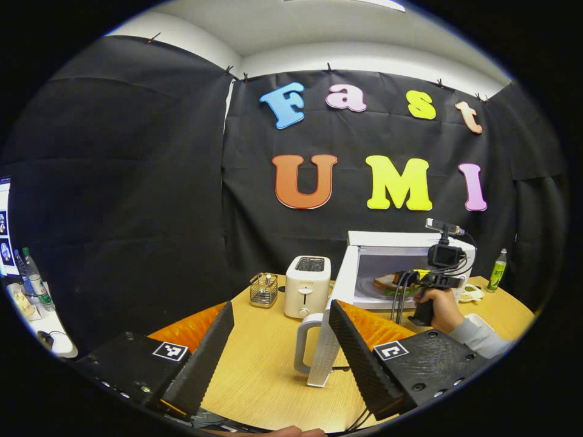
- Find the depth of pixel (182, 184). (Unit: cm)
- 78.2 centimetres
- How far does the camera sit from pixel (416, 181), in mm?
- 822 millimetres
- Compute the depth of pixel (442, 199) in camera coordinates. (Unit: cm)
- 77.3 centimetres
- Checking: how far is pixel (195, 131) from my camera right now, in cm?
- 80.0 centimetres
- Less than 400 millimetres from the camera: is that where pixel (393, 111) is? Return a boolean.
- False
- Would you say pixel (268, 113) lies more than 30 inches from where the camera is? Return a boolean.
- True
